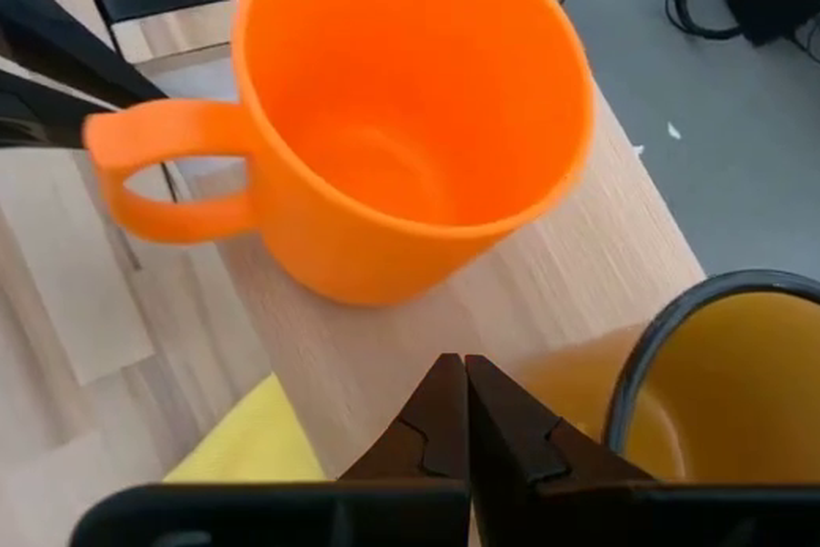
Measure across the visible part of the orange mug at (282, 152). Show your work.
Actual size ≈ 11.3 cm
Edges: (89, 152), (588, 152)
Size in pixels = 588 - 89 = 499 px
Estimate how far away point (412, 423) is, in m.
0.075
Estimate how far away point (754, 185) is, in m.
1.666
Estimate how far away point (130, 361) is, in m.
0.295
